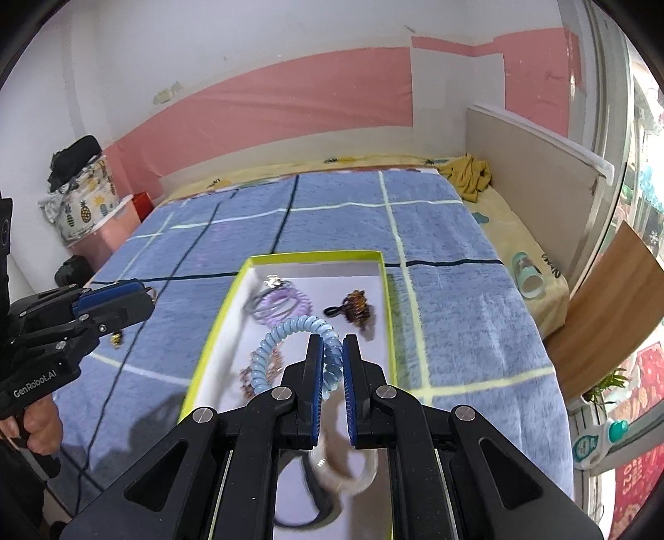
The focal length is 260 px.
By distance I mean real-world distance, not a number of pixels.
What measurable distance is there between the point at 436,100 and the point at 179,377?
4.837ft

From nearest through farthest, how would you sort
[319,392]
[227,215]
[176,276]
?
1. [319,392]
2. [176,276]
3. [227,215]

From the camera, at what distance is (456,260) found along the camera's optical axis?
0.917ft

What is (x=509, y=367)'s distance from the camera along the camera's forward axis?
17.2 centimetres

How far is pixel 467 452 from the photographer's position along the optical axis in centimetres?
4.9

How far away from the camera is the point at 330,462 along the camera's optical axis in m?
0.146

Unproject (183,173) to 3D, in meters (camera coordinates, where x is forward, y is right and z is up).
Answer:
(1.434, -1.004, 0.718)

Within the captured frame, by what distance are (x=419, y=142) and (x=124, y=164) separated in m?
2.117

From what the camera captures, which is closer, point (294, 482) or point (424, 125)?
point (294, 482)

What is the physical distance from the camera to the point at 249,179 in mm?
1330

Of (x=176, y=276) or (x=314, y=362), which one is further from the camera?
(x=176, y=276)

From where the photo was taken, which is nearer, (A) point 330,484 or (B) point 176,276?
(A) point 330,484

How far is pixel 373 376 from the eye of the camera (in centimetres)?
8.9

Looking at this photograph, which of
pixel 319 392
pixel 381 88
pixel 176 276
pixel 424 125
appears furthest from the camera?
pixel 424 125

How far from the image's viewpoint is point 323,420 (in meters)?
0.170

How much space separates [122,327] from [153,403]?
0.131 metres

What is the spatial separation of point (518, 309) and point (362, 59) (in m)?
1.329

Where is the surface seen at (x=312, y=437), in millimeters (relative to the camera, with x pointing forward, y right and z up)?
(65, -5, -47)

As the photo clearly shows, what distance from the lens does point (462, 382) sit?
174mm

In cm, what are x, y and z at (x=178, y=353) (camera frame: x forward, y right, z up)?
(23.1, -16.3, -8.0)

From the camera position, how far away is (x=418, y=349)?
8.08 inches

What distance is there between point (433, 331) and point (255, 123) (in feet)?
4.746

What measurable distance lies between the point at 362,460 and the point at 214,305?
0.229 metres
